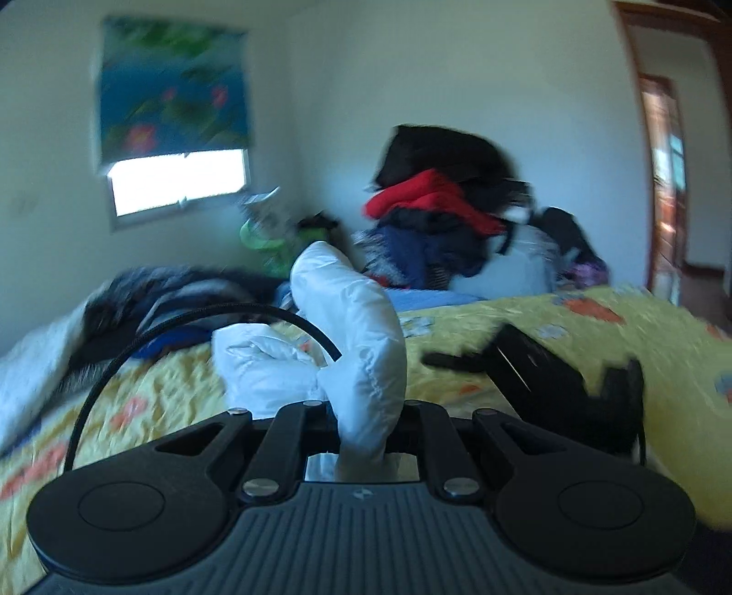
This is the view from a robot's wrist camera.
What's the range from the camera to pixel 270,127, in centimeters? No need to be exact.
roughly 244 centimeters

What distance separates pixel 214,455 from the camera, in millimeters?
roughly 68 millimeters

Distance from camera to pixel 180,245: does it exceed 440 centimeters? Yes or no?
no

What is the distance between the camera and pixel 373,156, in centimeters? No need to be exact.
roughly 232 centimeters

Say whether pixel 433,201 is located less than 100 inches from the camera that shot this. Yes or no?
yes

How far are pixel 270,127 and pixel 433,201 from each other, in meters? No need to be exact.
roughly 1.72 meters

